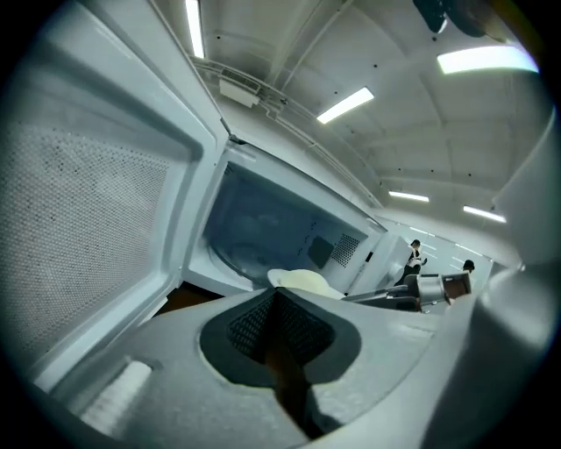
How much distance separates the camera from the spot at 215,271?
About 21.4 centimetres
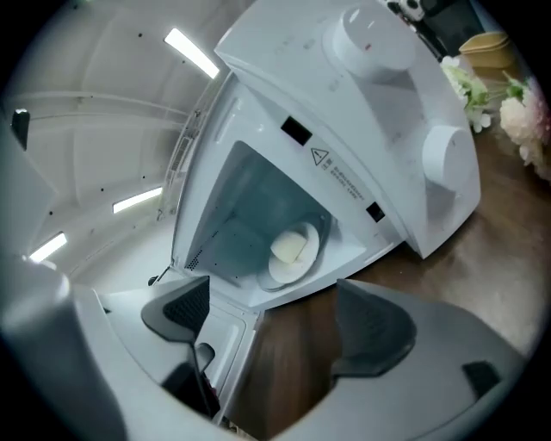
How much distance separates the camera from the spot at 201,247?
About 29.6 centimetres
